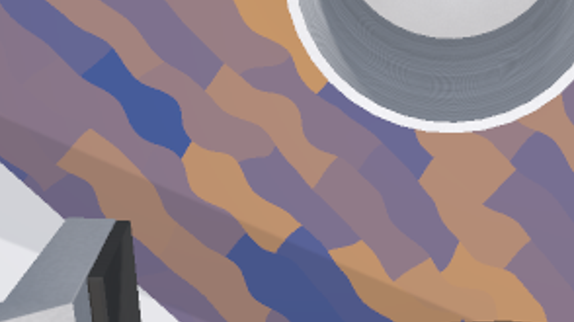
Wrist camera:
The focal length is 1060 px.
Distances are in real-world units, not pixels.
line length point column 299, row 6 to point column 377, row 268 ... 16 centimetres.
point column 0, row 86 camera range ... 41 centimetres.
point column 569, row 192 distance from point column 262, row 258 ... 12 centimetres.
estimated 3D distance, point column 0, row 86 to point column 248, row 90 ... 9 centimetres.
point column 262, row 258 depth beyond point column 299, row 6 ... 14 centimetres.
depth of point column 377, row 268 ... 41 centimetres.
point column 569, row 192 depth (from camera) ... 39 centimetres.
